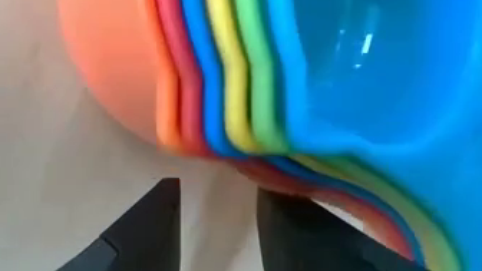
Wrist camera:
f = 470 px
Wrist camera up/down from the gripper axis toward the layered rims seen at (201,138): Up
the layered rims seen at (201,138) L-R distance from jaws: Left 0.7 centimetres
